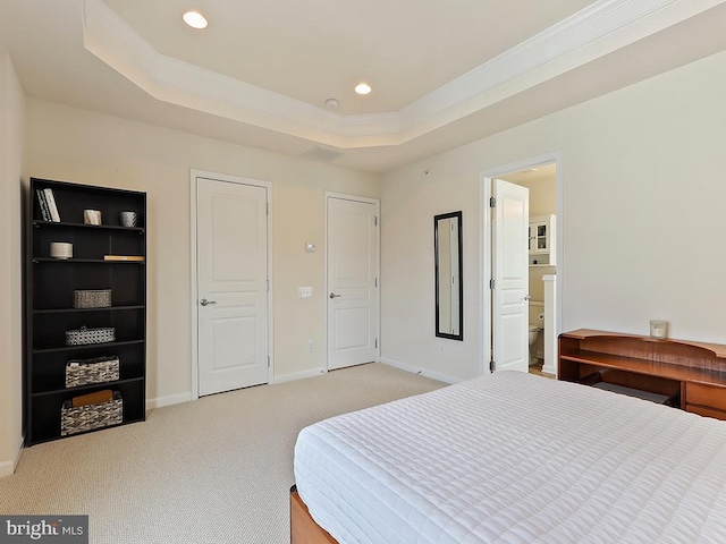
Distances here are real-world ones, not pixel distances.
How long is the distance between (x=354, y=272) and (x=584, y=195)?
8.94 ft

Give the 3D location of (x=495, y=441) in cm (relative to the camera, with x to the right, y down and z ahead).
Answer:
(47, 60, 130)

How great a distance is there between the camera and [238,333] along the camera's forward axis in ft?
12.7

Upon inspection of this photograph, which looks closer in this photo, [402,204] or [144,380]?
[144,380]

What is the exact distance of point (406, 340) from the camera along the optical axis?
15.3 feet

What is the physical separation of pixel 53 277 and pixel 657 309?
455 cm

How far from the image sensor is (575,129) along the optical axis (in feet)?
9.95

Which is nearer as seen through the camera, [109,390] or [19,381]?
[19,381]

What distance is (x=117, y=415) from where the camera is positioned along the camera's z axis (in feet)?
9.70

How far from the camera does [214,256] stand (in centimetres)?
372

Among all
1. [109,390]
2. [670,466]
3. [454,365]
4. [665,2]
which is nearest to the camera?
[670,466]

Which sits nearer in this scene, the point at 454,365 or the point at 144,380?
the point at 144,380

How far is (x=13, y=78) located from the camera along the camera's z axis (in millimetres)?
2385

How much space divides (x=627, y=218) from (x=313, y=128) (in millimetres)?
2909

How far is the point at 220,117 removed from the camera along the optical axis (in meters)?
3.23

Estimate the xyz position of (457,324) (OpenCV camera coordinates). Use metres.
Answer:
(1.05, 0.58, 4.04)

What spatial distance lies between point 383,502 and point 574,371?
2409 millimetres

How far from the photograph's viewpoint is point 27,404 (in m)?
2.66

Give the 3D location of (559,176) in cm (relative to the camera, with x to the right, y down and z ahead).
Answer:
(169, -83, 315)

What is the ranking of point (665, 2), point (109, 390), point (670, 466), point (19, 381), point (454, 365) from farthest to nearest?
point (454, 365) → point (109, 390) → point (19, 381) → point (665, 2) → point (670, 466)

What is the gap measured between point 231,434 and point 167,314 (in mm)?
1354

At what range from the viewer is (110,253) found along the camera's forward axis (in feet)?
10.4

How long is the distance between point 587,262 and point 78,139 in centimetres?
432
